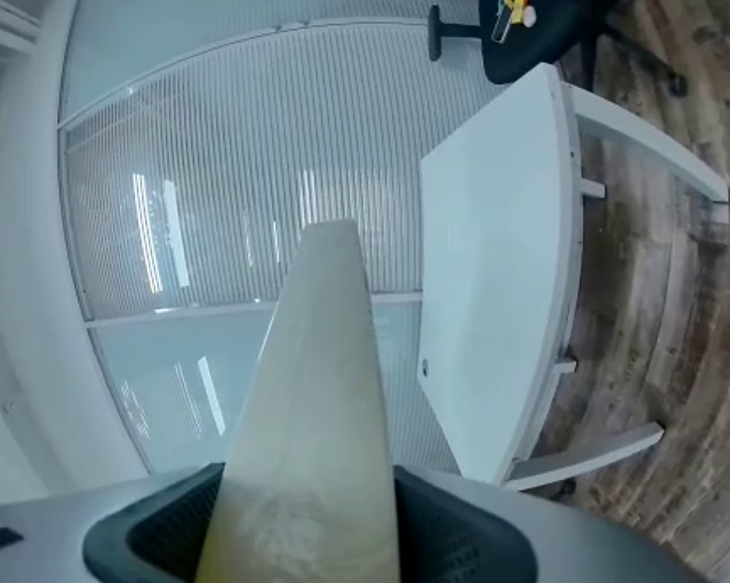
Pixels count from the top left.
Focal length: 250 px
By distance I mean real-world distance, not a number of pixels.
### Estimate the distance that separates pixel 286,403 and pixel 492,375.
477 mm

### Where in the image can you see the table? Write "N/A" for anything that's not in the picture.
492,271

### Depth comparison between pixel 174,482 and pixel 299,217: which is farther?
pixel 299,217

